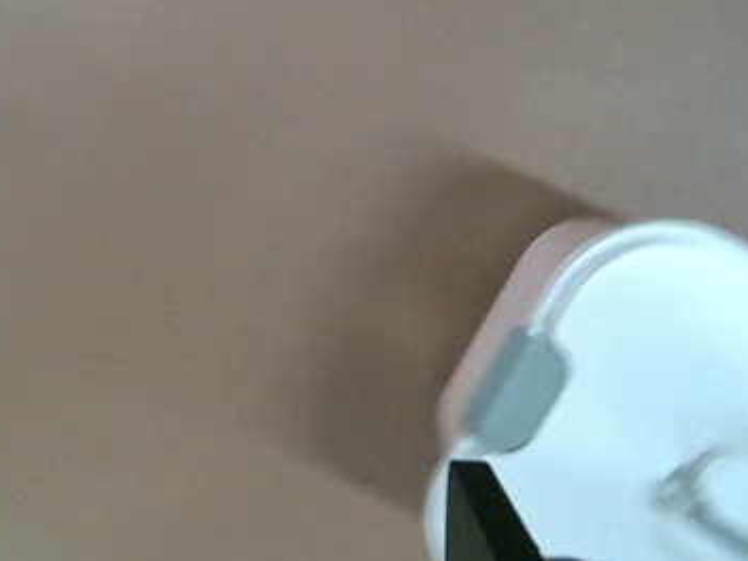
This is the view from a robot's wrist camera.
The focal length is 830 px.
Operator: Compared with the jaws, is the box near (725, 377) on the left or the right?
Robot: Right
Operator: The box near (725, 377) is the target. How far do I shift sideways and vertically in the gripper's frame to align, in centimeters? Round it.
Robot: Right by 25 cm, down by 6 cm
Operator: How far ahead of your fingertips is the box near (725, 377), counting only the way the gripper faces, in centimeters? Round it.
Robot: 25 cm
